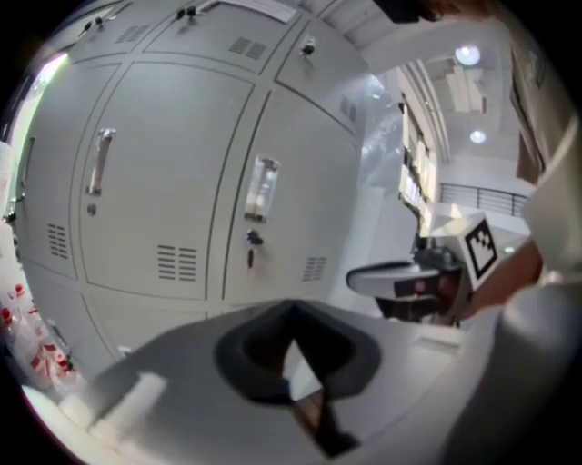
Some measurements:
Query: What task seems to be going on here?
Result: Someone may be about to open a locker door with a gripper, though it isn't certain.
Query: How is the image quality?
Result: Brightly lit, a bit soft, with strong fisheye distortion and dark corners.
Query: How wide do my fingers need to spread to hold the metal handle at <261, 190>? Answer in cm. Answer in a sentence.
Result: Side to side, the width of the metal handle at <261, 190> is about 4.4 cm.
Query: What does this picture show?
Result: A fisheye view from a gripper shows grey metal lockers with handles and keys, with part of a person and a second device bearing a black-and-white marker on the right.
